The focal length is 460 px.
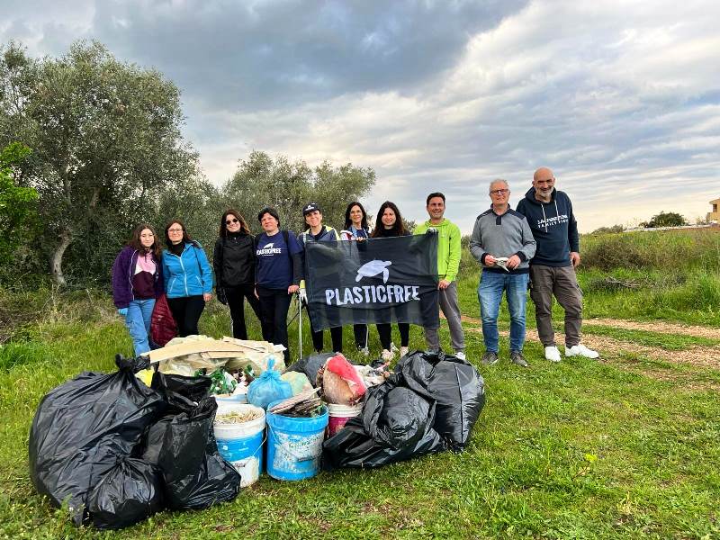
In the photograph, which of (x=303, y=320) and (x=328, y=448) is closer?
(x=328, y=448)

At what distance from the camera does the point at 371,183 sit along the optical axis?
2247cm

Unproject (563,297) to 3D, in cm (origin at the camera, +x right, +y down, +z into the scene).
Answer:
(250, 34, 561)

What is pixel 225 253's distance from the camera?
17.9 feet

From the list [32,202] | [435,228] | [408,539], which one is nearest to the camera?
[408,539]

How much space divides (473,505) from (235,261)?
12.6 ft

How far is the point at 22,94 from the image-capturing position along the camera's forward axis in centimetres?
1081

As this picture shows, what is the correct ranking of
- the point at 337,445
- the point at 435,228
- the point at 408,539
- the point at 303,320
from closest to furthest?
the point at 408,539
the point at 337,445
the point at 435,228
the point at 303,320

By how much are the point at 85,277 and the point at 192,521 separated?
36.3 ft

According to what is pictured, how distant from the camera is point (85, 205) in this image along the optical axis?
11.7m

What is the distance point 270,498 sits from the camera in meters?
2.70

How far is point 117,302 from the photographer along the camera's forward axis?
5.27 m

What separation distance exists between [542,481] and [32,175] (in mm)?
12447

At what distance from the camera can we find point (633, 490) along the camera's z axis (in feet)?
8.52

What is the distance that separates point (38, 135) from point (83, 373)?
9887 millimetres

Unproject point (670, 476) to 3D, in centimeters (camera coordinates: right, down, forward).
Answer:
(188, 125, 277)

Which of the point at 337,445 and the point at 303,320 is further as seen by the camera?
the point at 303,320

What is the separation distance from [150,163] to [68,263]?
340cm

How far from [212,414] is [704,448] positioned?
3233 millimetres

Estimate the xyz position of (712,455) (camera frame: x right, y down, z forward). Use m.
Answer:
(2.31, 1.22, 2.99)

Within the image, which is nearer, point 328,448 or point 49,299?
point 328,448

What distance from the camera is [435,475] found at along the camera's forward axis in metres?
2.87

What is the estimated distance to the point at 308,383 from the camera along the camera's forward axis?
3559mm
